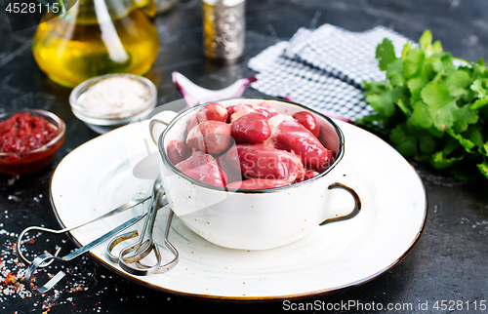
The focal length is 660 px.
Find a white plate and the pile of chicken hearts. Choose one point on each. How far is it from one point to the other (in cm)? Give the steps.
White plate: at (235, 267), depth ≈ 42.2 cm
Pile of chicken hearts: at (251, 147), depth ≈ 42.7 cm
Difference across the image ≈ 7.8 cm
Depth difference = 42.7 - 42.2 = 0.5 cm
Total distance = √(difference across the image² + depth difference²) = √(7.8² + 0.5²) = 7.8 cm
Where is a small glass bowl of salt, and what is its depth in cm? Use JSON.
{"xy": [113, 100], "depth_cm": 62.7}
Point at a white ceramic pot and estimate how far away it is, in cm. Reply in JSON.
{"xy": [256, 205], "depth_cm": 40.2}
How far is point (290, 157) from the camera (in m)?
0.422
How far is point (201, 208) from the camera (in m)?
0.413
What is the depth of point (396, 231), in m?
0.440
